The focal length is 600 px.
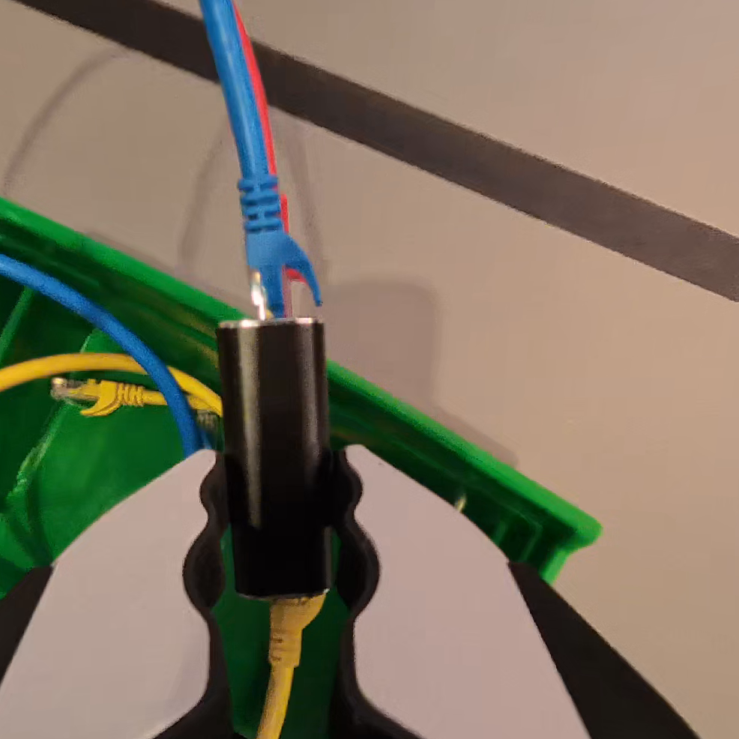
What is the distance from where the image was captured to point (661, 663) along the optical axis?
26.2cm

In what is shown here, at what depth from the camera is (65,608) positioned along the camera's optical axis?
0.250 feet

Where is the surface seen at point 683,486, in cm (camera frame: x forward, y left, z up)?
(27.6, -13.3, -5.5)

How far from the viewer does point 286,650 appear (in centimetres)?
13.5

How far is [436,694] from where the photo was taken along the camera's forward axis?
68 mm

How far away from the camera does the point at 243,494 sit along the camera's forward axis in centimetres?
12.1

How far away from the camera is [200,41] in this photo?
297mm

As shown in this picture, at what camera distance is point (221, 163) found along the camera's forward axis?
11.33 inches

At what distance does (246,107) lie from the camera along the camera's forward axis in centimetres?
12.4

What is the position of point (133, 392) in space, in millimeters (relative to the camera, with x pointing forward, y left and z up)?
(237, 97, -11)

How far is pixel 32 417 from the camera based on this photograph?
24.4 cm

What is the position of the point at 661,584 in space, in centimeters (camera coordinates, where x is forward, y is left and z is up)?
(26.8, -12.5, -9.7)
